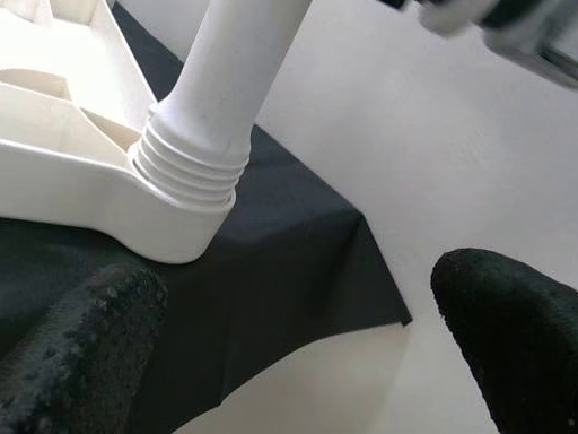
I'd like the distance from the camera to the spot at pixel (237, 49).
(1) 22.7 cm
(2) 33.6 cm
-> (1)
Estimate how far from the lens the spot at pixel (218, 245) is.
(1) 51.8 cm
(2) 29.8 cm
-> (2)
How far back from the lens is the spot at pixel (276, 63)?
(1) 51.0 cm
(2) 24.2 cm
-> (2)
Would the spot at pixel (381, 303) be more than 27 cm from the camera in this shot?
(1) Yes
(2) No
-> (1)
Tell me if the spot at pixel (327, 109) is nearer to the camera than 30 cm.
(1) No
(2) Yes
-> (1)
